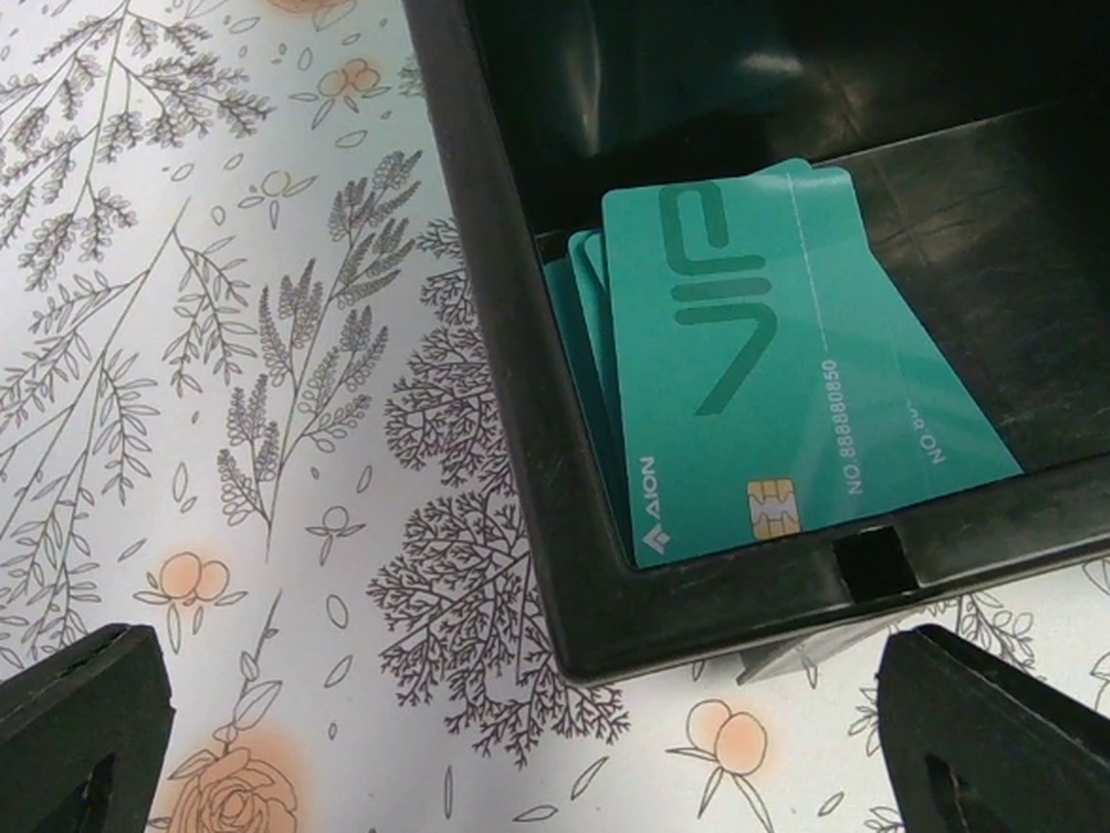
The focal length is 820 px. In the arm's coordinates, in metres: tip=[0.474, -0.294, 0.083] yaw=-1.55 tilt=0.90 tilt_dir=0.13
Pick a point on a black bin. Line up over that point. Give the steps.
Black bin: pixel (518, 401)
Where the gripper would land: (576, 713)
Offset right in the image ≈ 0.001 m
Offset up in the image ≈ 0.029 m
Image right, in the arm's axes = (cos(yaw), sin(yaw)) = (cos(-1.55), sin(-1.55)) = (0.021, -1.000)
Image up, in the arm's axes = (-sin(yaw), cos(yaw)) = (1.000, 0.021)
Move = offset right × image right + offset up × image up = 0.001 × (0.021, -1.000) + 0.029 × (1.000, 0.021) = (0.029, 0.000) m
Goal = tip + move = (0.474, -0.294) + (0.029, 0.000) = (0.503, -0.294) m
Length of the move = √(0.029² + 0.000²) = 0.029 m
Already lined up (within 0.02 m)? 0.029 ≥ 0.02, so no
